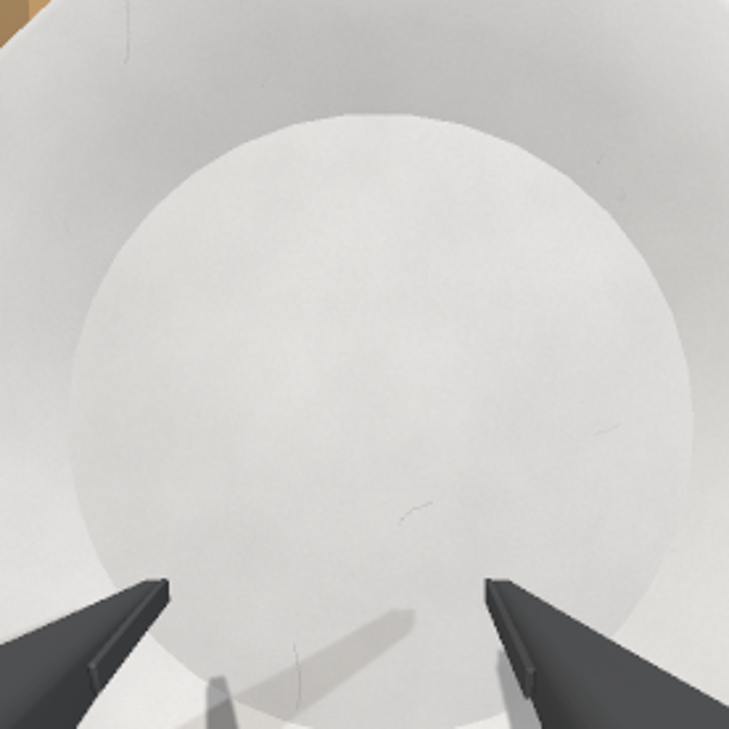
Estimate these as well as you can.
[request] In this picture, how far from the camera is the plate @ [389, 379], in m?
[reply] Approximately 0.143 meters
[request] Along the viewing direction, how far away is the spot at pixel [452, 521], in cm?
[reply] Approximately 14.2 centimeters
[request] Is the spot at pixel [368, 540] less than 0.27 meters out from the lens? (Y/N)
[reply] Y
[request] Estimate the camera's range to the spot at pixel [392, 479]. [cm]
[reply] Approximately 14.3 centimeters
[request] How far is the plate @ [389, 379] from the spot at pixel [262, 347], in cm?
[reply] Approximately 2.6 centimeters
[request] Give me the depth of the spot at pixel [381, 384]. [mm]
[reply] Approximately 143 millimeters
